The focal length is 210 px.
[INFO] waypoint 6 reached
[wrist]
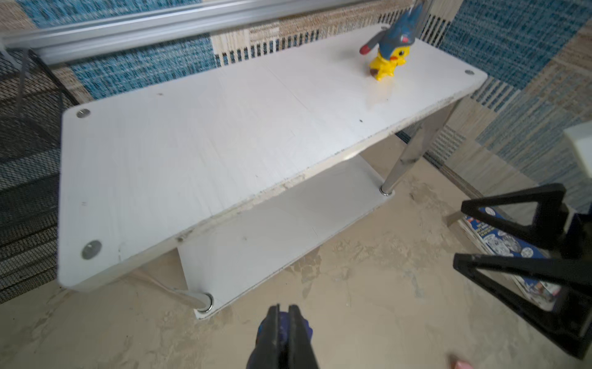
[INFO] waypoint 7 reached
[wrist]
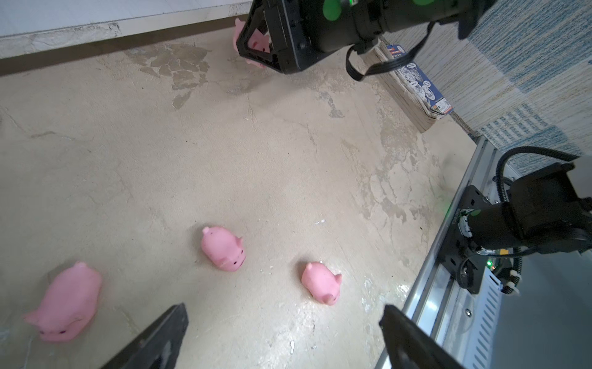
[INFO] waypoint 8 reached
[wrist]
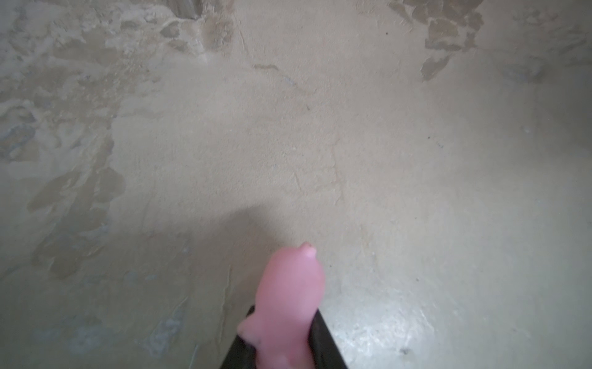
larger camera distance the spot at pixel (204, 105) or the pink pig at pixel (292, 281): the spot at pixel (204, 105)
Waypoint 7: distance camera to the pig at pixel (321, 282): 21.6 centimeters
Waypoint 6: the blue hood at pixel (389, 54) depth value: 24.1 centimeters
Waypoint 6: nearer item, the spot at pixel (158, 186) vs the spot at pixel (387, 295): the spot at pixel (158, 186)
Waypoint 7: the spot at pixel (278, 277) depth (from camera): 22.6 centimeters
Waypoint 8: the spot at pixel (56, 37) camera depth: 13.5 centimeters
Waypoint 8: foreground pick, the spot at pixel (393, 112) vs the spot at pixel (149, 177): the spot at pixel (149, 177)
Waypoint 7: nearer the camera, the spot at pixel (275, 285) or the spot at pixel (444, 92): the spot at pixel (275, 285)
